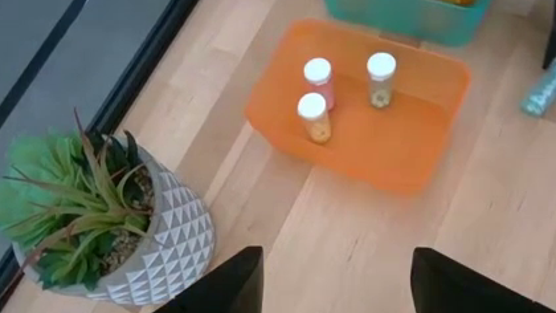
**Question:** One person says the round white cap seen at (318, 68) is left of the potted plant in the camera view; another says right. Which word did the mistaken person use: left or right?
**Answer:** Left

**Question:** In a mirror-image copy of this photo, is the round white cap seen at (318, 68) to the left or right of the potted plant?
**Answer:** Left

